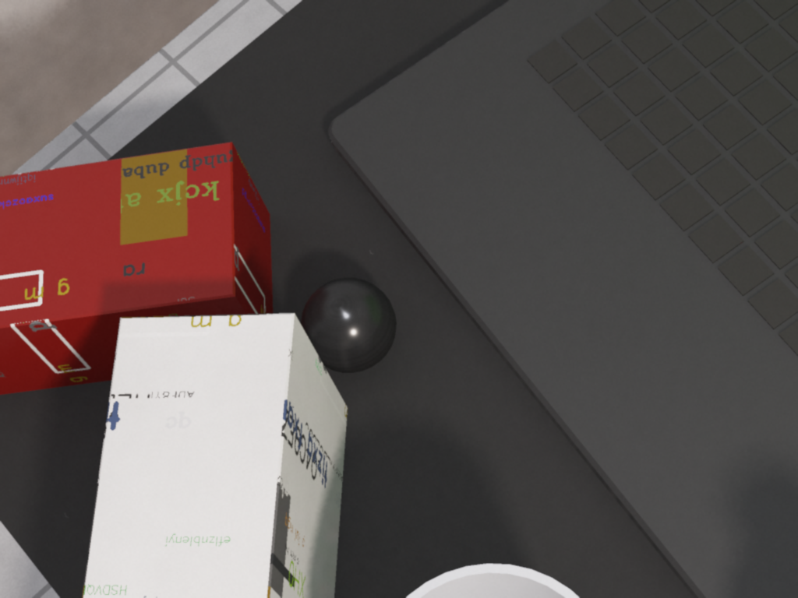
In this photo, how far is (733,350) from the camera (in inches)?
25.07

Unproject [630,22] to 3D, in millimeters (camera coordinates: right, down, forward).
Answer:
(103, -124, 709)

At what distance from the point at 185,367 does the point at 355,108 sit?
18.6 centimetres

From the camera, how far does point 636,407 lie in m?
0.634

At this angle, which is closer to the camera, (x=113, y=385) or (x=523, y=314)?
(x=113, y=385)

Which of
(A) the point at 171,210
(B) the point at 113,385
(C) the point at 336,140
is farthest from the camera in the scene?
(C) the point at 336,140

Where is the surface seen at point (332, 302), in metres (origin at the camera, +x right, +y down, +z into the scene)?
(-0.027, 0.001, 0.646)

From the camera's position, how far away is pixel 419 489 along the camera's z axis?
2.124 ft

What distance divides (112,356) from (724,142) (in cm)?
27.4

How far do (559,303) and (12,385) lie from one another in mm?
239

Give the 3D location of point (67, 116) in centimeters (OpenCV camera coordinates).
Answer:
(-23.2, -12.8, 111.1)

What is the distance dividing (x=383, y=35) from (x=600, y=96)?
11.2 centimetres

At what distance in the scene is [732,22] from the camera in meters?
0.700

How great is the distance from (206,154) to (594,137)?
16.7 cm

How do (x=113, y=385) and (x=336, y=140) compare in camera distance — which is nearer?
(x=113, y=385)

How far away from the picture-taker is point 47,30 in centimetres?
104.1

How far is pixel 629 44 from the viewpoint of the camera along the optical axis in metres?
0.705

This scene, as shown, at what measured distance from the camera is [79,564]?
0.659 meters

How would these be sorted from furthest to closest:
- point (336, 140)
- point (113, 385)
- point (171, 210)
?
point (336, 140), point (171, 210), point (113, 385)

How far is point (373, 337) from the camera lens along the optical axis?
646 mm

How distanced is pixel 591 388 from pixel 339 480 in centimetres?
10.9

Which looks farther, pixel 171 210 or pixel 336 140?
pixel 336 140

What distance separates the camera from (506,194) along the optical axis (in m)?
0.685
